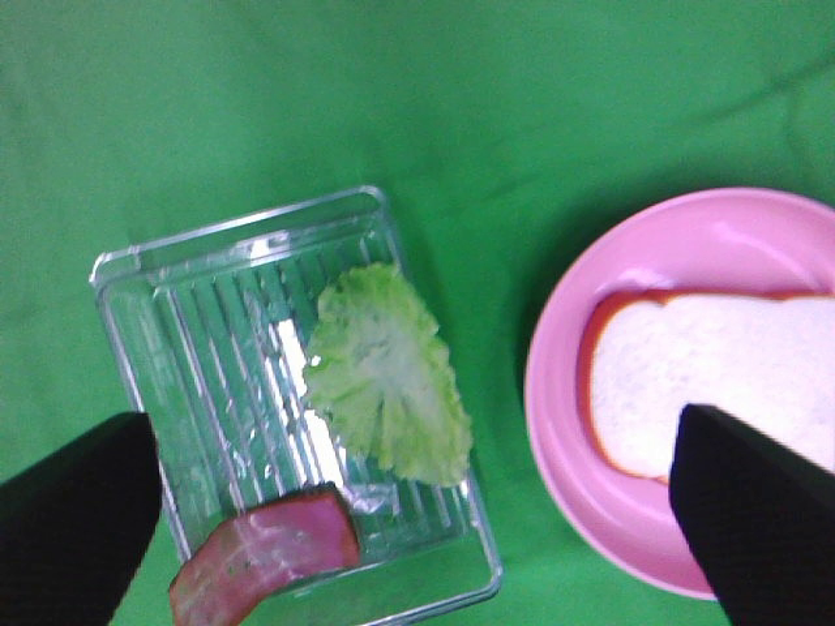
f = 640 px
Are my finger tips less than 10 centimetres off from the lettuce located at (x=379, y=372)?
Nope
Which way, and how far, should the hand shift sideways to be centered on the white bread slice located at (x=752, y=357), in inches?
Right: 6.6 inches
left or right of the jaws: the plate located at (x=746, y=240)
Right
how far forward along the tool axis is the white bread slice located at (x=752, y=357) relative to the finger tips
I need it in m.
0.182 metres
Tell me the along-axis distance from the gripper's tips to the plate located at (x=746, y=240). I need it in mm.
214 millimetres
